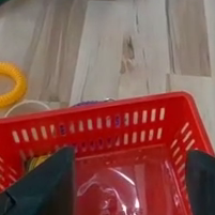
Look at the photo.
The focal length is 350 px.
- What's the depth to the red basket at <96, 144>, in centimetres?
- 28.1 centimetres
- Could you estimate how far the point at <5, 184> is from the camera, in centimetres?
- 24.6 centimetres
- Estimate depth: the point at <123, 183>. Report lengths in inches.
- 10.8 inches
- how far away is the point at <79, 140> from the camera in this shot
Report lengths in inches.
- 10.7 inches
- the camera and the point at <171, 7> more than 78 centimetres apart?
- No
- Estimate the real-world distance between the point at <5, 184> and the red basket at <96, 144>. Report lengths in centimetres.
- 7.7 centimetres
